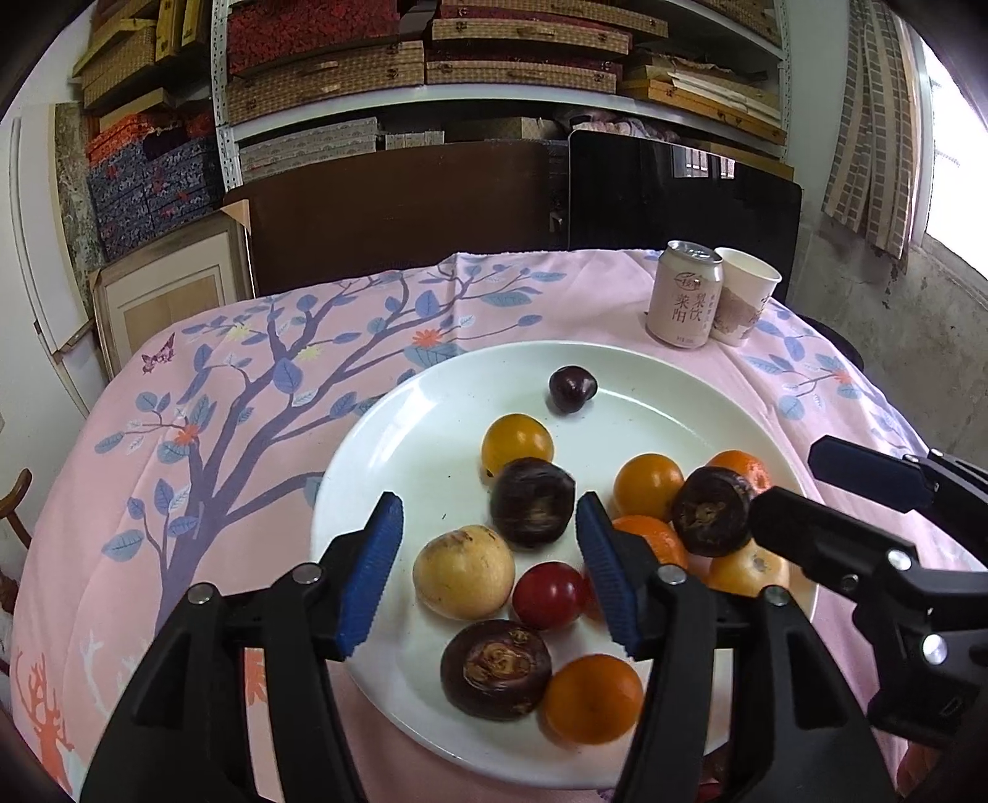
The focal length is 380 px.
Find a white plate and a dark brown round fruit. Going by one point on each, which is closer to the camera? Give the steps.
White plate: pixel (431, 432), depth ≈ 22.4 cm
Dark brown round fruit: pixel (532, 502), depth ≈ 15.9 cm
Compare the depths: 15.9 < 22.4
Answer: dark brown round fruit
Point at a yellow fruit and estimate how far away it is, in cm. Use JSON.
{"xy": [464, 571], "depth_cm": 13.1}
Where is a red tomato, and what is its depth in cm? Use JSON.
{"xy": [549, 594], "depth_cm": 13.2}
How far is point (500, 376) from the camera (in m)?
0.25
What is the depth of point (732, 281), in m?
0.29
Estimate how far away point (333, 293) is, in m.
0.40
